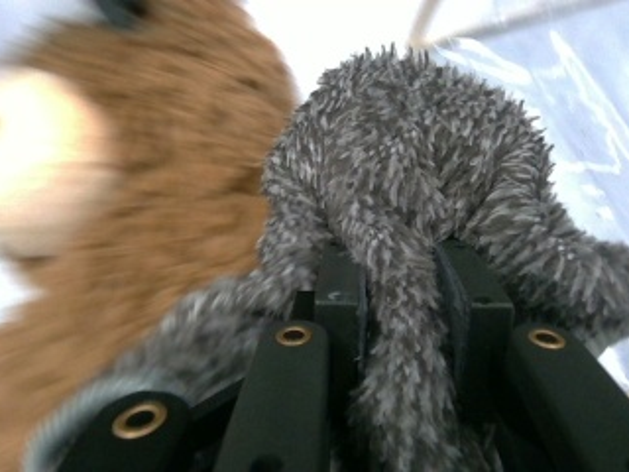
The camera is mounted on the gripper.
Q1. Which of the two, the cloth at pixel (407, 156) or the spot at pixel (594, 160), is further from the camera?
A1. spot at pixel (594, 160)

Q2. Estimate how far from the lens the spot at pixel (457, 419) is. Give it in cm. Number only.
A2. 7.2

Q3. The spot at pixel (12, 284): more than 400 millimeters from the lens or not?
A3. No.

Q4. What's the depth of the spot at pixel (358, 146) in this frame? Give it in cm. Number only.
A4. 10.6

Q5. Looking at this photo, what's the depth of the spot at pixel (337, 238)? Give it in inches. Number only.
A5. 3.7

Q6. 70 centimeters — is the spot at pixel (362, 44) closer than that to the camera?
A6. Yes.

